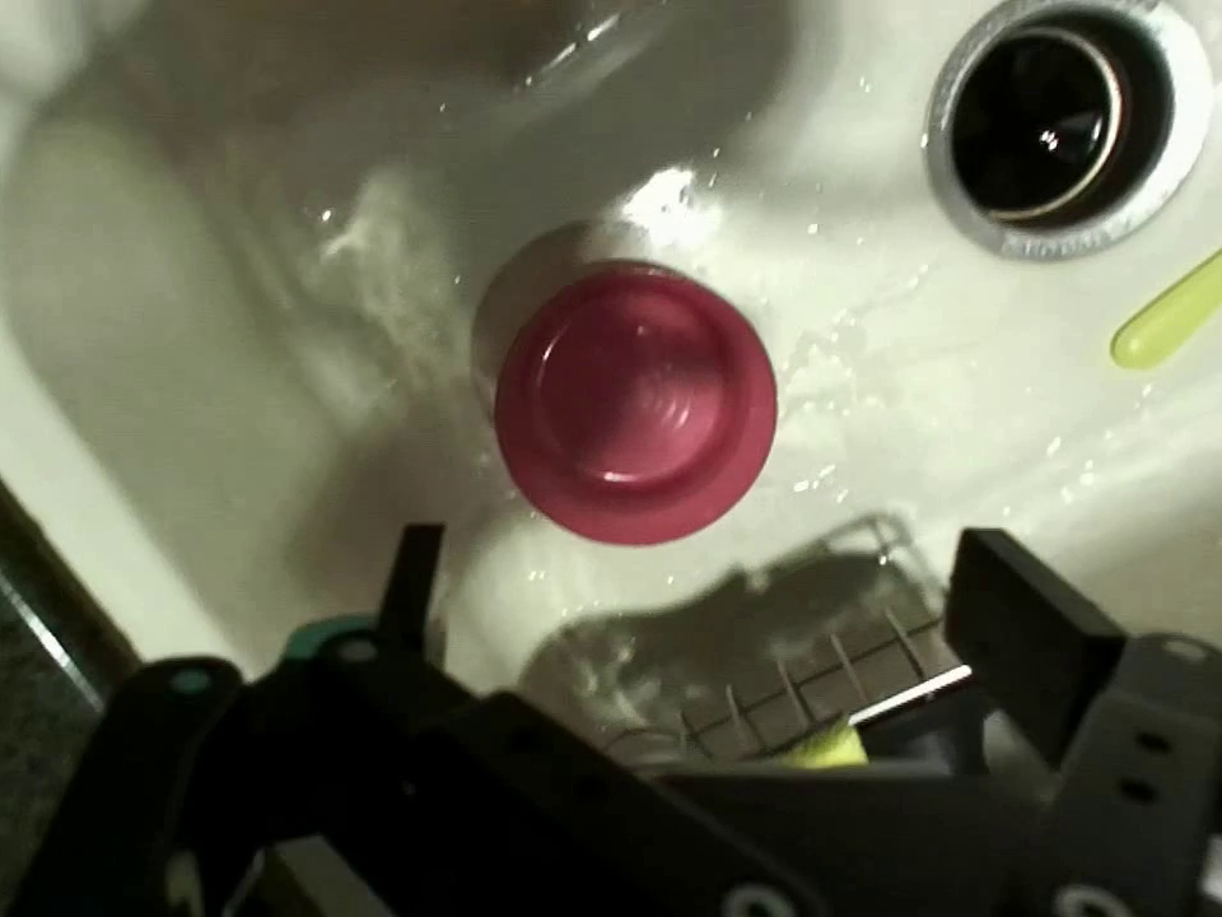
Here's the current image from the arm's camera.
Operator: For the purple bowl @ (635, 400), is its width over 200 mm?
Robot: No
